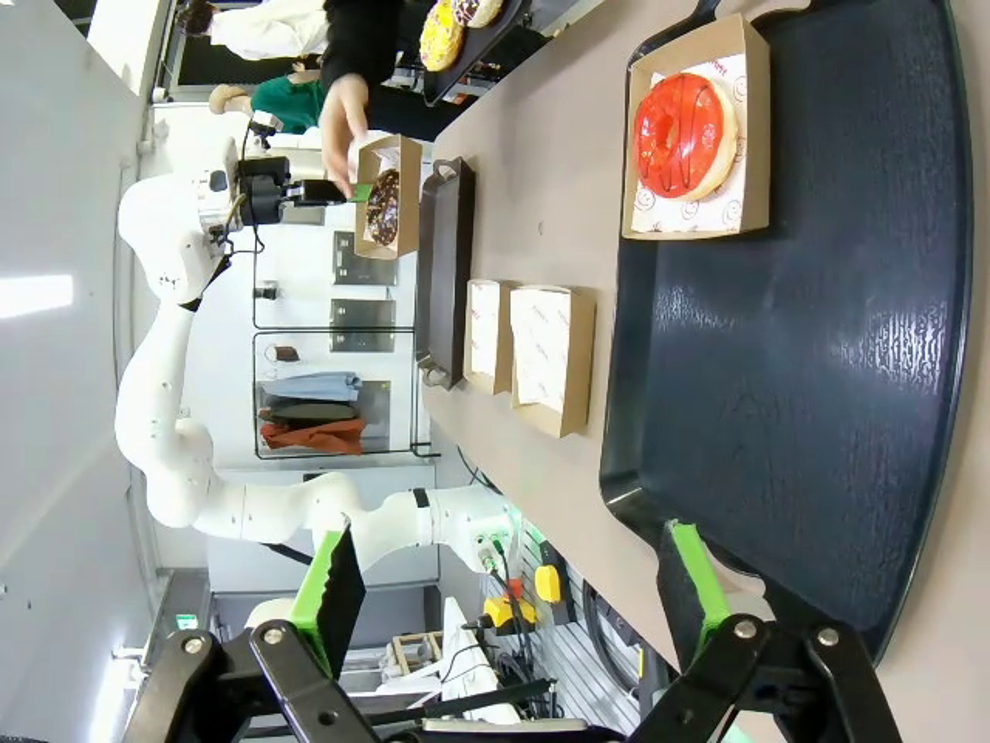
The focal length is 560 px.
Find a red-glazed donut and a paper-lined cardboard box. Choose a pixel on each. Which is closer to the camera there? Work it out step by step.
Red-glazed donut: at (682, 115), depth: about 32.6 cm
Paper-lined cardboard box: at (551, 318), depth: about 57.4 cm
Depths: 32.6 < 57.4
Closer: red-glazed donut
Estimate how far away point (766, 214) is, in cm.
30.0
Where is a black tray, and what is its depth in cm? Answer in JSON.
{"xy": [789, 355], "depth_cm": 30.0}
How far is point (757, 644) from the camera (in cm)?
8.7
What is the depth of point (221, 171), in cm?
60.9
